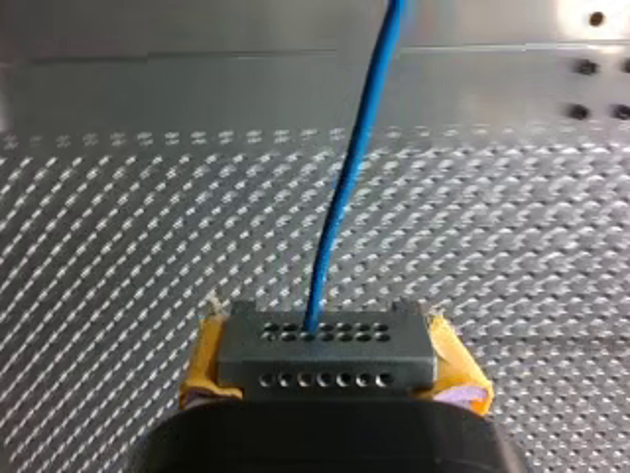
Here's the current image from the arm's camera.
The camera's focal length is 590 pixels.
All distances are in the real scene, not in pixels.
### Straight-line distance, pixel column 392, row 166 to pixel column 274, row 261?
I get 0.118m.

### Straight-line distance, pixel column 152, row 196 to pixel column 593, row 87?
I get 0.322m.

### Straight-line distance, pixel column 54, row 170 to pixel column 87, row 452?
I get 0.276m.

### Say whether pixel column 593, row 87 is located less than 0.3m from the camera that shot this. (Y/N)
N

